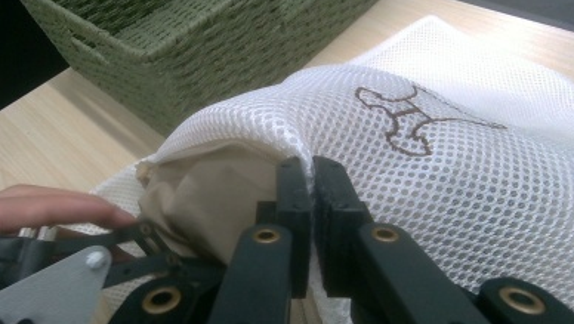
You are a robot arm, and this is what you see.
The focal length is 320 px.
please estimate depth for point (463, 88)
Report lengths in inches. 13.4 inches
What depth does the camera see point (238, 221) at in inches? 4.9 inches
Does point (281, 56) lie farther from the camera than point (327, 233)? Reply YES or NO. YES
Depth reading at point (0, 93) in inches? 18.3 inches
